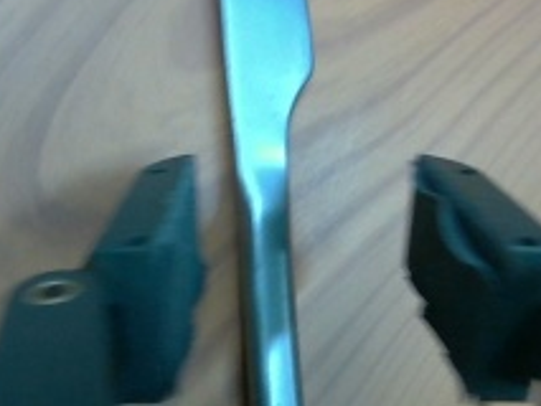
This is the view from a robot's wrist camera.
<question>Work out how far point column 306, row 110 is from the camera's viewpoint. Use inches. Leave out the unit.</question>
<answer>5</answer>
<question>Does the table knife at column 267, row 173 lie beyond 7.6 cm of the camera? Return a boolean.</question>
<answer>True</answer>
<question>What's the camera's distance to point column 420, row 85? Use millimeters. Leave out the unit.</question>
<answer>144</answer>
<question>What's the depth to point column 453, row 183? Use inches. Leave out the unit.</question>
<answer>4</answer>
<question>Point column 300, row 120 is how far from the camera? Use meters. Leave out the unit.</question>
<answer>0.13</answer>
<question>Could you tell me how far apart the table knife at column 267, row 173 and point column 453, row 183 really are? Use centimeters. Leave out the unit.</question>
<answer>4</answer>
